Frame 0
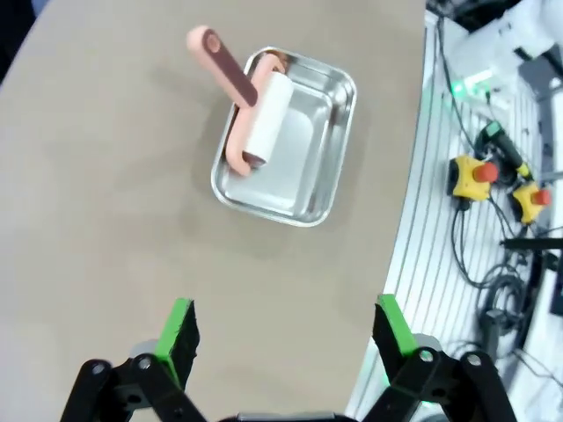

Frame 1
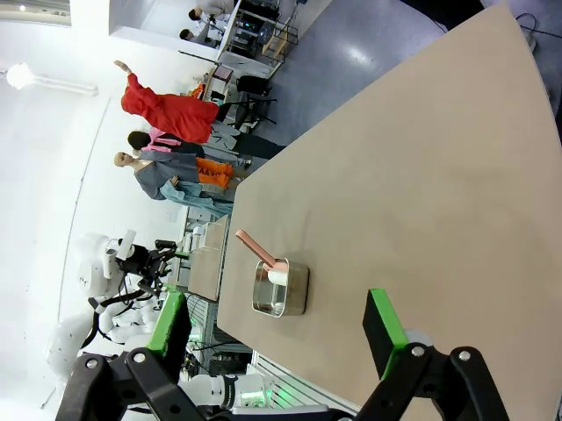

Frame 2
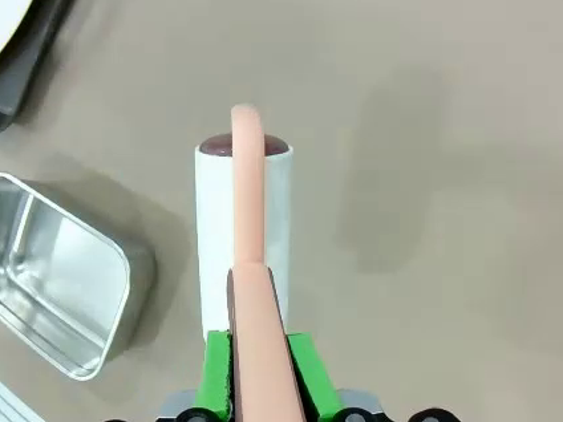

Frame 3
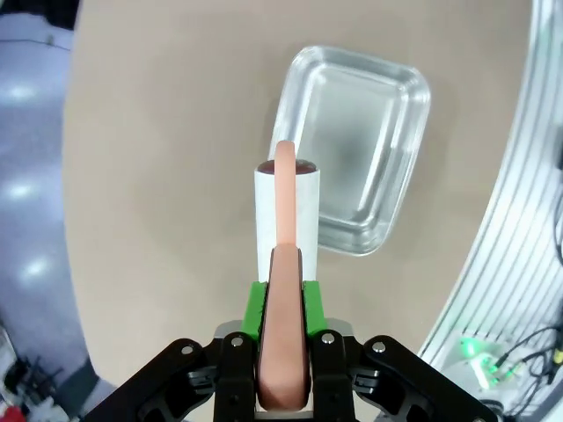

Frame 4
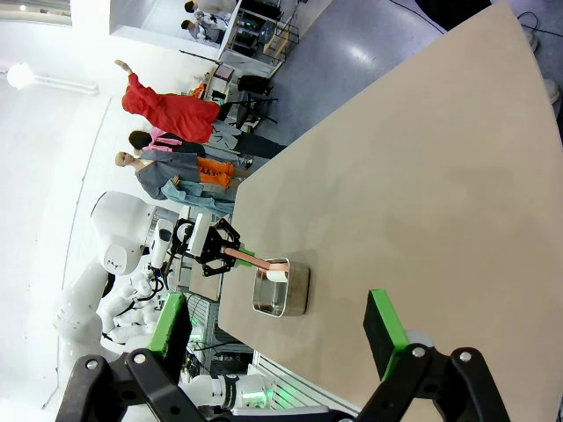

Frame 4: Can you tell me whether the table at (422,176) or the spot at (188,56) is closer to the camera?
table at (422,176)
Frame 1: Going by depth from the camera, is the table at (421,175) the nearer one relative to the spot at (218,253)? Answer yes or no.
Yes.
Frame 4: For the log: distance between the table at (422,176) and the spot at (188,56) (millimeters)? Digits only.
4328
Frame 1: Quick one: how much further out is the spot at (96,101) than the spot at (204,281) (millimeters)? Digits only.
2010
